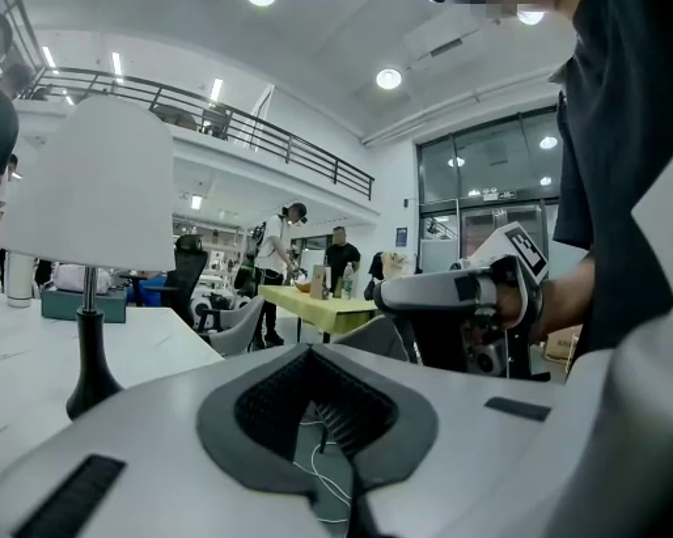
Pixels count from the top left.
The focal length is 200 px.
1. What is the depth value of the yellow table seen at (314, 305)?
4.2 ft
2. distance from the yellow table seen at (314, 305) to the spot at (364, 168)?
15.3 ft
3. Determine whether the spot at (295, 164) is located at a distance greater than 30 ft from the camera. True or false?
false
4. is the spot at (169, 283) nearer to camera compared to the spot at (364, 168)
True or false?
true
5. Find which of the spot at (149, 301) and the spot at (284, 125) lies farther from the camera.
the spot at (284, 125)
